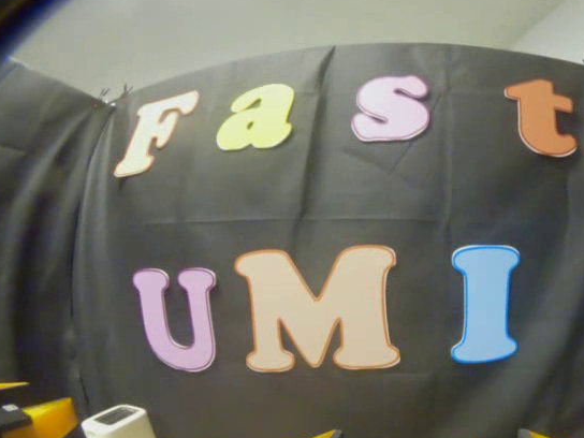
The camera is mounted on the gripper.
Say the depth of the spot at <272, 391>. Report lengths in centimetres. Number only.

73.4

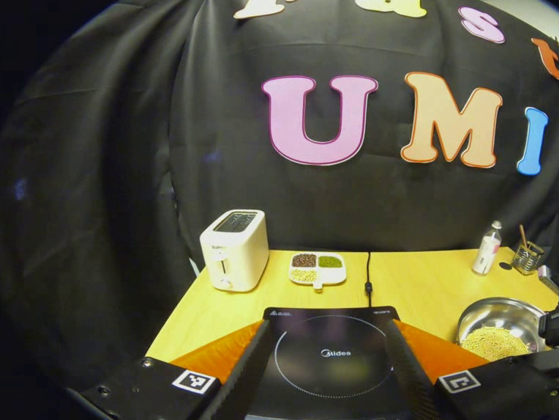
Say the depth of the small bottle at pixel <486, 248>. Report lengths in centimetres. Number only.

45.7

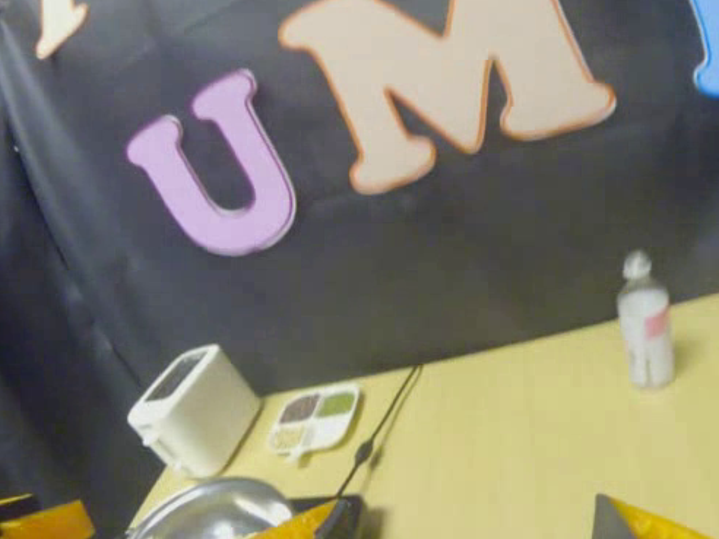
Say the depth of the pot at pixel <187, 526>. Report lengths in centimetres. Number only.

48.5

